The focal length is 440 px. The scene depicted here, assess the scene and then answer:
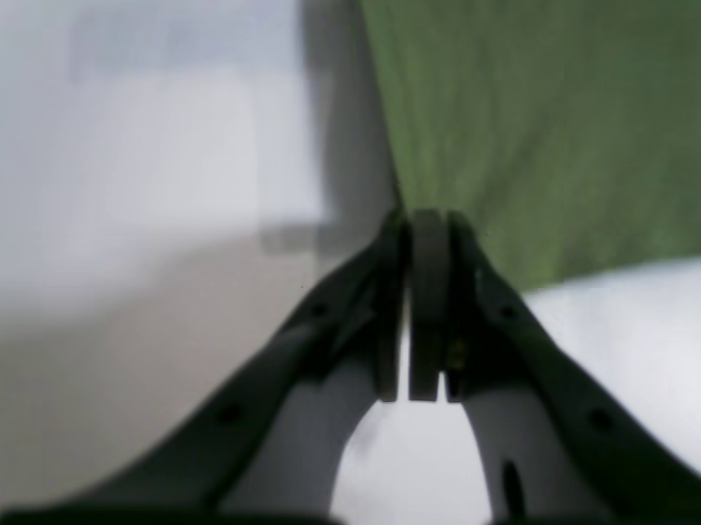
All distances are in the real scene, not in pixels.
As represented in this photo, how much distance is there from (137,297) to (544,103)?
13.3 centimetres

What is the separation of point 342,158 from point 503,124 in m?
0.051

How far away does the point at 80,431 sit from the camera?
0.127 meters

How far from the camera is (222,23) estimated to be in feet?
0.474

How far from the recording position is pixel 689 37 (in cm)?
13.4

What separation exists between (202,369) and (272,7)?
0.111 meters

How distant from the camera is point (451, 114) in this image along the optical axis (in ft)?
0.443

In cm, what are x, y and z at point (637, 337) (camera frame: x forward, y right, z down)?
(11.6, 8.3, 2.2)

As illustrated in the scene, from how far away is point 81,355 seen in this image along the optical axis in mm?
131

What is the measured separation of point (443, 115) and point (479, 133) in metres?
0.012

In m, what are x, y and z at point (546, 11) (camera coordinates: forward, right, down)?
(0.139, 0.065, -0.083)

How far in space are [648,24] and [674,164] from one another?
0.164ft

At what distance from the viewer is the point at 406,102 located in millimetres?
136

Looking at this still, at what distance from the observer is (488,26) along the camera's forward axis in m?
0.140

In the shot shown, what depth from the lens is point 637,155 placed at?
128 mm

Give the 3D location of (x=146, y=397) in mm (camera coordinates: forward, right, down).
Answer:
(127, -54, 36)

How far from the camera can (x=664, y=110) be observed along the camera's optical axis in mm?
130

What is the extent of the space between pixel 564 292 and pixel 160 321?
0.374ft
